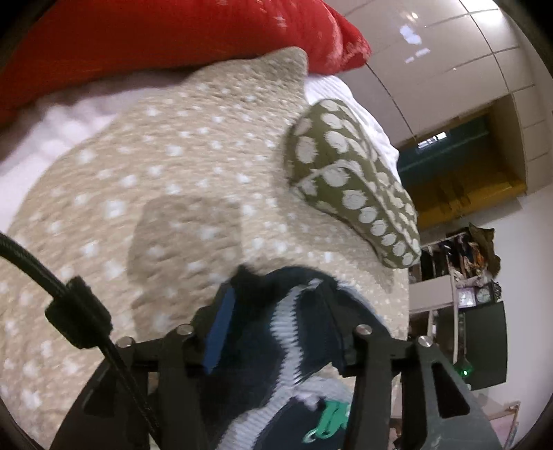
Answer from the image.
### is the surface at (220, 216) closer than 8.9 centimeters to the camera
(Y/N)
N.

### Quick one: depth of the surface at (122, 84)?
~15.8 centimeters.

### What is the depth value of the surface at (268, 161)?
~30.3 centimeters.

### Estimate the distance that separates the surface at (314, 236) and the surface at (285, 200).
~6.9 centimeters.

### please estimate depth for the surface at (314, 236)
~31.4 centimeters.

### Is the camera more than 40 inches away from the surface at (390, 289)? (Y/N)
N.

